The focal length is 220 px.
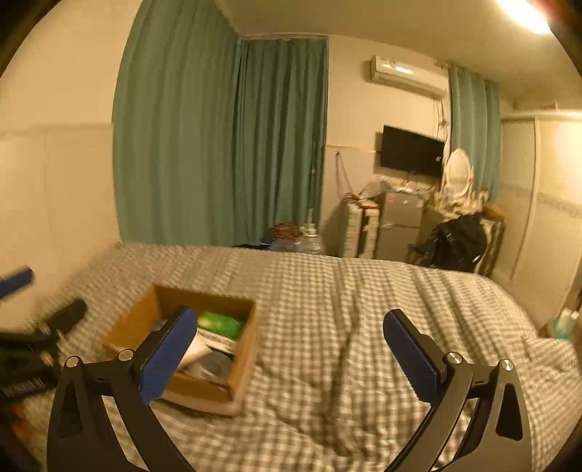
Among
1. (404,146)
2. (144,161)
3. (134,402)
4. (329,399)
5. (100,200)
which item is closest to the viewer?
(134,402)

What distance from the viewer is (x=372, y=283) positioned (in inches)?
22.20

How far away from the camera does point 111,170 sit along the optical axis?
0.640 m

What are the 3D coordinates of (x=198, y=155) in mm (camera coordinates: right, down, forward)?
(-646, -620, 1403)

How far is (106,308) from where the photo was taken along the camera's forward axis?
15.93 inches

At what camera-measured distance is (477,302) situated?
0.462 m

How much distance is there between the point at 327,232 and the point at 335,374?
81.74 inches

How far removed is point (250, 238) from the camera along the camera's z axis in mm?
2501

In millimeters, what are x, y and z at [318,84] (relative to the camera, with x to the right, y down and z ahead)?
(291, -1640, 1876)

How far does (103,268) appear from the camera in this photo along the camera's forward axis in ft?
1.783

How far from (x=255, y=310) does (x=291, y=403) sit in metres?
0.169

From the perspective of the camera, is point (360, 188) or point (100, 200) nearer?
point (100, 200)

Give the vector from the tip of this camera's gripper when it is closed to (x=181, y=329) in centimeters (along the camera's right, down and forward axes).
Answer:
(-5.0, 0.2, -4.2)

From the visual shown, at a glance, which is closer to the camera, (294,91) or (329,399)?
(329,399)

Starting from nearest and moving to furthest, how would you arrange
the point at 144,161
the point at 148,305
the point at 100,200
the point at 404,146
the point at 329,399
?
the point at 329,399
the point at 148,305
the point at 100,200
the point at 144,161
the point at 404,146

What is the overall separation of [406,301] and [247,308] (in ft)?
1.259

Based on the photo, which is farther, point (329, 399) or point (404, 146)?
point (404, 146)

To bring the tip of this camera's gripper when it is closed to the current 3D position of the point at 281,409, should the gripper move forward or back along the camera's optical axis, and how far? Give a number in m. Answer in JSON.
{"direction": "forward", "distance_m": 0.146}

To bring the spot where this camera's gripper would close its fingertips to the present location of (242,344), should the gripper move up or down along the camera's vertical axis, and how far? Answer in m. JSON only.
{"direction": "down", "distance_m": 0.102}

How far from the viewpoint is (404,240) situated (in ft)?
6.232

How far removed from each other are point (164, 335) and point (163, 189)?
4.131 feet

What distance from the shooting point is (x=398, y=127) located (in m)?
1.891

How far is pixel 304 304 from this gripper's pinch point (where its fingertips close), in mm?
404

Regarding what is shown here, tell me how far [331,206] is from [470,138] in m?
1.920

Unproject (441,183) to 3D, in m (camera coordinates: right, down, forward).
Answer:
(1.616, -0.644, 1.955)

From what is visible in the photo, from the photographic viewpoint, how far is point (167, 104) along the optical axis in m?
0.939

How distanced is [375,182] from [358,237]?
2.081 feet
